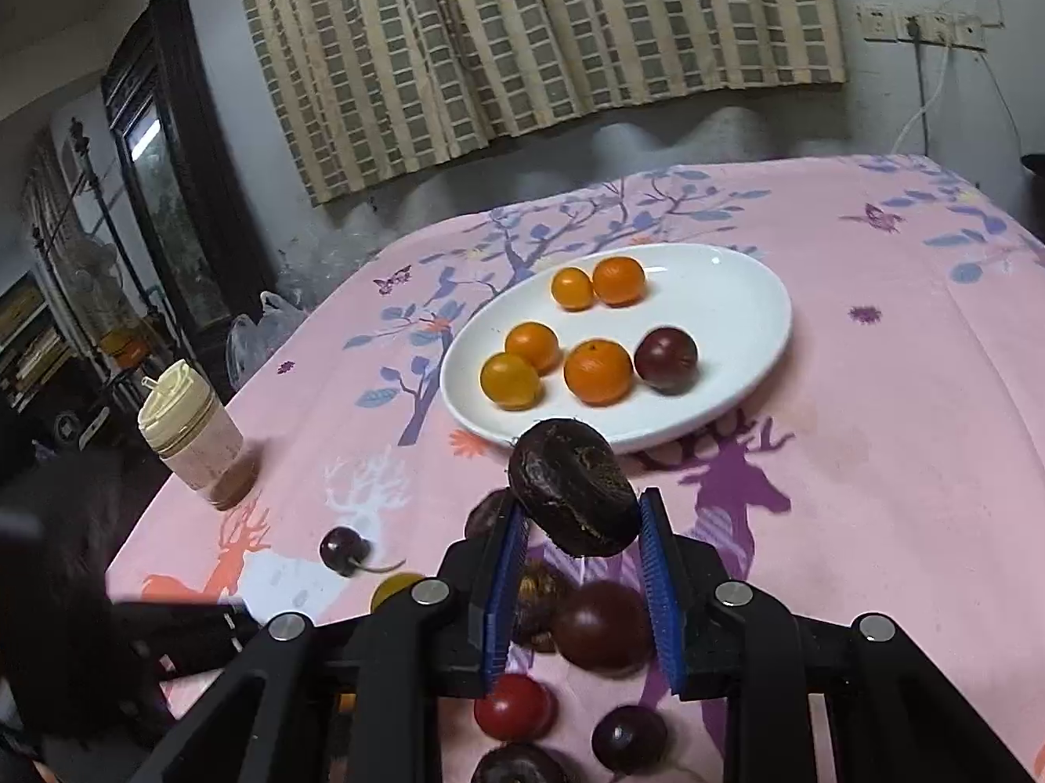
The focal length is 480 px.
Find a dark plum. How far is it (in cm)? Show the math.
Location: (666, 358)
Endpoints: (665, 327), (665, 394)
Apparent span = 394 - 327 = 67 px
True span ≈ 4.1 cm
Distance = focal length × true span / apparent span = 480 × 4.1 / 67 = 29.4 cm
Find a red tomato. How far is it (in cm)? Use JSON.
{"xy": [511, 706], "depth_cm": 15.5}
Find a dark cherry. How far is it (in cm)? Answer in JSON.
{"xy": [341, 550], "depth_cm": 25.1}
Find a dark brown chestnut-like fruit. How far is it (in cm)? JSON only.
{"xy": [573, 485], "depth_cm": 10.5}
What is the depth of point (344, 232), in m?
1.22
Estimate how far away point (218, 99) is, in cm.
107.2
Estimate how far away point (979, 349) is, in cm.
23.9
